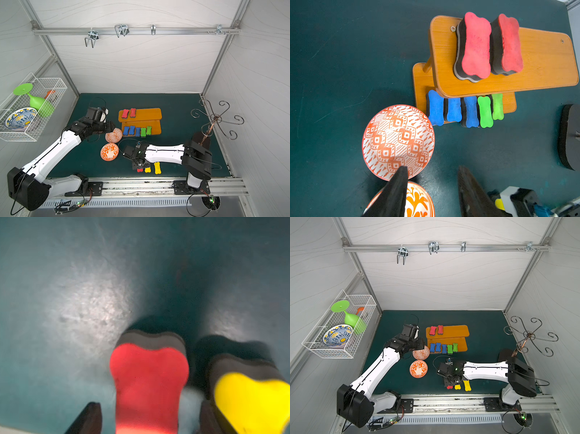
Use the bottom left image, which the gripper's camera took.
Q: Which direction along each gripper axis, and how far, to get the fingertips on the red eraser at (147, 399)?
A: Left 0.3 cm, up 0.5 cm, forward 0.6 cm
